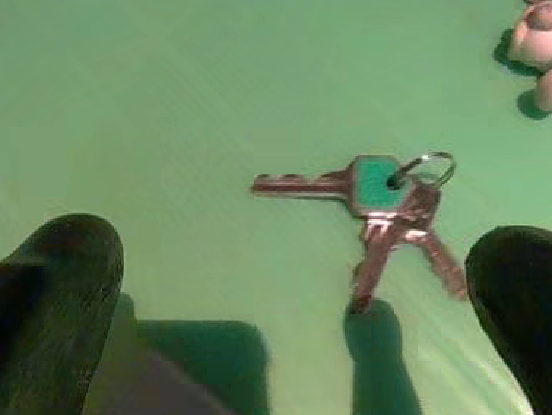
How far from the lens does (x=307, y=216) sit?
0.181m

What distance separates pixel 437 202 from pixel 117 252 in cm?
10.8

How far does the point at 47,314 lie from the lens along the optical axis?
0.073m

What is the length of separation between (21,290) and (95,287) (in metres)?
0.019

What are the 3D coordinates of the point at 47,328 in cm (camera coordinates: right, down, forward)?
(-2.8, 1.5, 7.2)

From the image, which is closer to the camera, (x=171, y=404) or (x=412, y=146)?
(x=171, y=404)

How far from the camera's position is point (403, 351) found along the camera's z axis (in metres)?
0.163

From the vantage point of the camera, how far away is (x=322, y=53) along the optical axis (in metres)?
0.212

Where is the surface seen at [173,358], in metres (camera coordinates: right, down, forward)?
(-0.027, 0.040, 0.159)

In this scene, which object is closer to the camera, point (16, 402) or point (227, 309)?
point (16, 402)

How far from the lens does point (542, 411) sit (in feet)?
0.281

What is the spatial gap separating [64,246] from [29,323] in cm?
2.2

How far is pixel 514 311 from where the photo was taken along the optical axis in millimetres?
91

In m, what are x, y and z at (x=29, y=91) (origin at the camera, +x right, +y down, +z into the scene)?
(-0.086, -0.040, 0.204)

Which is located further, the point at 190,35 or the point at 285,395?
the point at 190,35

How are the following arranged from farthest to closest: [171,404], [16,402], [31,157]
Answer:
[31,157]
[171,404]
[16,402]

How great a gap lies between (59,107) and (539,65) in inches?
6.44

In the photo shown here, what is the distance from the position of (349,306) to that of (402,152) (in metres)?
0.055

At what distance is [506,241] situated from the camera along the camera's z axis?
0.322 feet

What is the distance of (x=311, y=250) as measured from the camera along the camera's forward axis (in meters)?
0.175

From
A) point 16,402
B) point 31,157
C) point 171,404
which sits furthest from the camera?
point 31,157

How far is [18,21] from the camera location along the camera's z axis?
0.723ft

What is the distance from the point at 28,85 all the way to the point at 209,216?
85 millimetres
